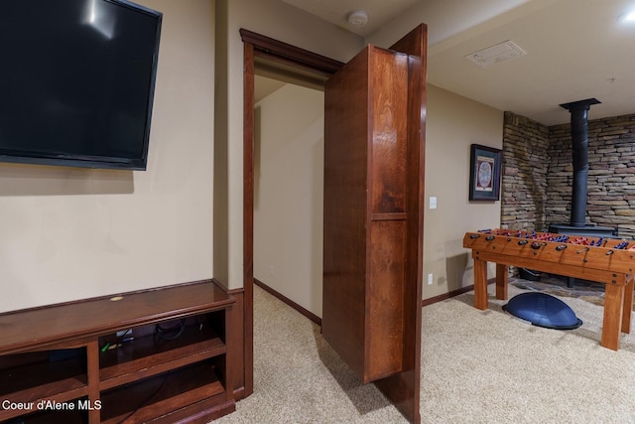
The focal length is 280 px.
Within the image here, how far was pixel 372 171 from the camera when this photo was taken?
1518 millimetres

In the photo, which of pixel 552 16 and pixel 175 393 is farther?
pixel 552 16

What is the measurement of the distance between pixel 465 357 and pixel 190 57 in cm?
289

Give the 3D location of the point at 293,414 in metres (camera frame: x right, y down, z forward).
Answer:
(-0.14, 1.16, 1.62)

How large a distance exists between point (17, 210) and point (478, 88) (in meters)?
4.00

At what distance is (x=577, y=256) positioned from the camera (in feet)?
8.08

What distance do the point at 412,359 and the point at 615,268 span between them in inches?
80.7

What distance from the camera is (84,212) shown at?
1484 millimetres

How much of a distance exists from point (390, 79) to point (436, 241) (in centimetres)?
226

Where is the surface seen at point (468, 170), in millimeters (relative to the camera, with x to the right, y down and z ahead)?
(1910, -526, 3564)

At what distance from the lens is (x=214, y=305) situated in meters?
1.51

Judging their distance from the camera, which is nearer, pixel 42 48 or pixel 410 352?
pixel 42 48

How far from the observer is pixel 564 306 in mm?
2889

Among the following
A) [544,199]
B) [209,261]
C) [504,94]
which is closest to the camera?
[209,261]

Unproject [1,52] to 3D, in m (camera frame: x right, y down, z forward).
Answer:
(-1.25, -0.63, 1.12)

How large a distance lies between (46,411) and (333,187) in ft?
6.26

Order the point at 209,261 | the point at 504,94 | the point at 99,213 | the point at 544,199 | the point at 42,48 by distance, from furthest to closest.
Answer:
the point at 544,199
the point at 504,94
the point at 209,261
the point at 99,213
the point at 42,48

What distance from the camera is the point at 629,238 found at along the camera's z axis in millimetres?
4027

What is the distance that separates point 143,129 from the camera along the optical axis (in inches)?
58.9

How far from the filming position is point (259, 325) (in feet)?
9.04

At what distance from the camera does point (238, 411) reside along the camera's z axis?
1647mm

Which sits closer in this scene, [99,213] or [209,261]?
[99,213]

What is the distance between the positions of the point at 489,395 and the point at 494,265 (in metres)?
2.77
